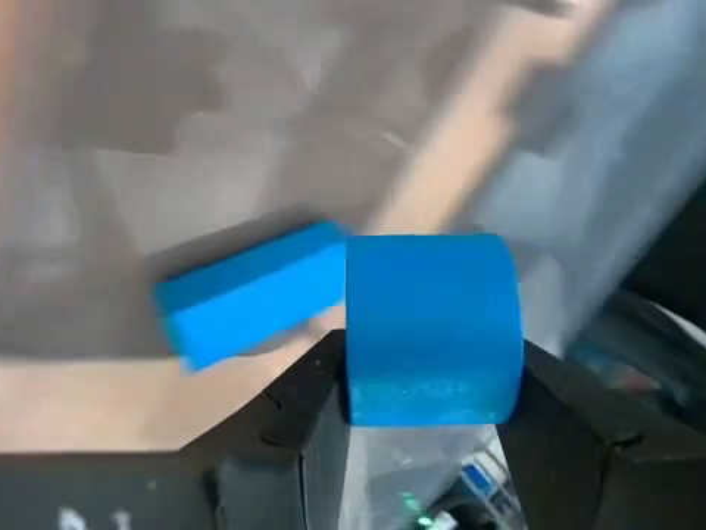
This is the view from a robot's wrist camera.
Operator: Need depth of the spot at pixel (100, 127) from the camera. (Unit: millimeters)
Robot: Approximately 107 mm.
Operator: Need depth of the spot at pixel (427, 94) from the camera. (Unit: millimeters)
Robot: Approximately 158 mm.
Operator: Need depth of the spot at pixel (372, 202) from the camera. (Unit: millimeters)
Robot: Approximately 174 mm.
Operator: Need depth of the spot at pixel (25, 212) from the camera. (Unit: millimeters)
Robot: Approximately 108 mm.
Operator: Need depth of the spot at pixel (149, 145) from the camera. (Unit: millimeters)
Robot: Approximately 116 mm.
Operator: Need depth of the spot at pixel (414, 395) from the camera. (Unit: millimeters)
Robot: Approximately 81 mm.
